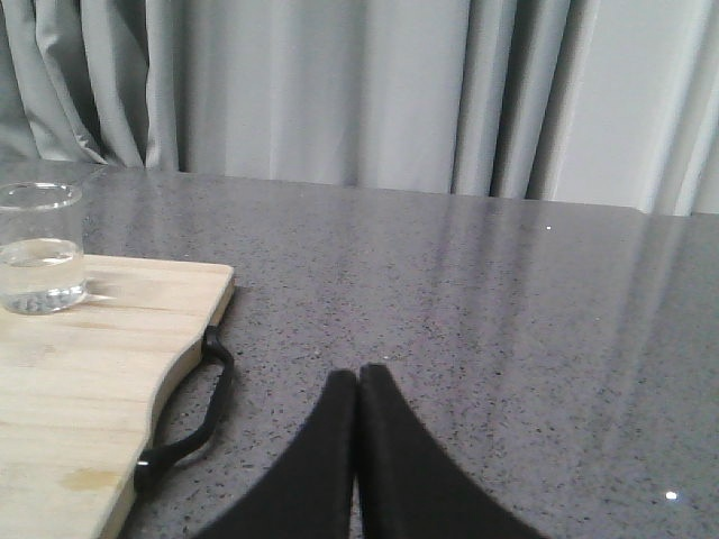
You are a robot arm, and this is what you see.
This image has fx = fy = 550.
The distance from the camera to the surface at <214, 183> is 25.6 inches.
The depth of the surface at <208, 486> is 8.6 inches.
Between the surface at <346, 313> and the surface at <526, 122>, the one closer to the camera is the surface at <346, 313>.
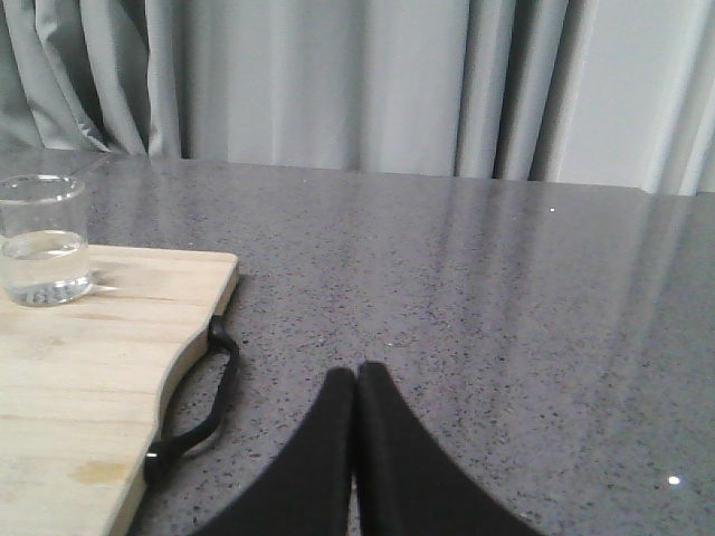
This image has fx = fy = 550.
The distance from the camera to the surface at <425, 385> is 11.4 inches.
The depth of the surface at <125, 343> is 10.7 inches.
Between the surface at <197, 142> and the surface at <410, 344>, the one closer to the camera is the surface at <410, 344>.
